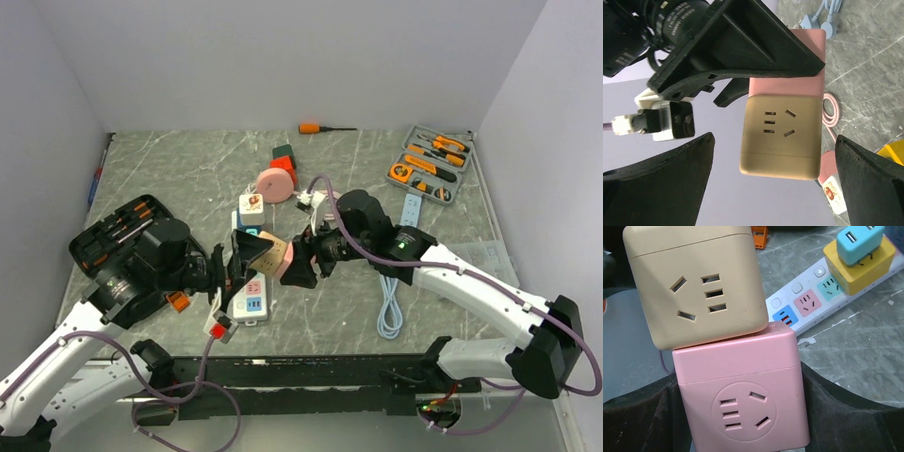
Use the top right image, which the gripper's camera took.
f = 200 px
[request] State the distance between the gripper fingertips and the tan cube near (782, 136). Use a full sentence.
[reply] The straight-line distance between the gripper tips and the tan cube near (782, 136) is 0.011 meters.
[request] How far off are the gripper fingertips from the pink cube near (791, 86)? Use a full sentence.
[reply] The distance separating the pink cube near (791, 86) from the fingertips is 0.040 meters.
